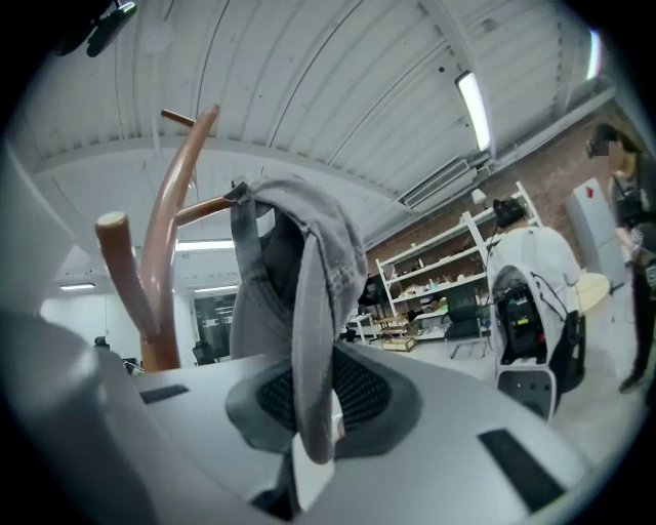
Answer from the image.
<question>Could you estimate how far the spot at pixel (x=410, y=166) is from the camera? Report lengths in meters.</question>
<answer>about 1.937 m</answer>
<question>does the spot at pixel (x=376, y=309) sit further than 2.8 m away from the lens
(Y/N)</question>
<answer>Y</answer>
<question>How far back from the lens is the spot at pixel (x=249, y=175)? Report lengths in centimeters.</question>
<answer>about 149.5 cm</answer>
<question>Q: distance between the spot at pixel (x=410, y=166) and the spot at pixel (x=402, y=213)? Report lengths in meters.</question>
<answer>about 1.468 m</answer>
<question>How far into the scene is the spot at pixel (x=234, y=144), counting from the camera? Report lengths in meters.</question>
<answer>about 1.043 m</answer>
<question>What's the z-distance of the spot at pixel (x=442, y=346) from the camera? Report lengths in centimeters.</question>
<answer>about 212.9 cm</answer>
